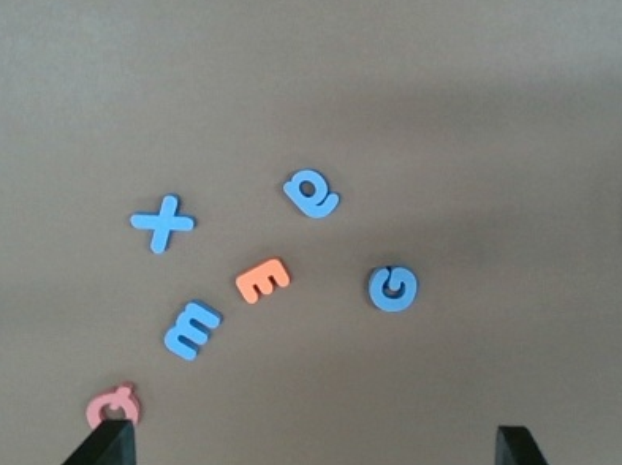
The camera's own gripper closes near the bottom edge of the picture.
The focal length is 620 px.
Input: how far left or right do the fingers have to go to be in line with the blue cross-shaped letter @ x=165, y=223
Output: left 108 millimetres
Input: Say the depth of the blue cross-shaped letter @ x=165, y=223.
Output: 383 millimetres
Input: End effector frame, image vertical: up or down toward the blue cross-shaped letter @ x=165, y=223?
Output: up
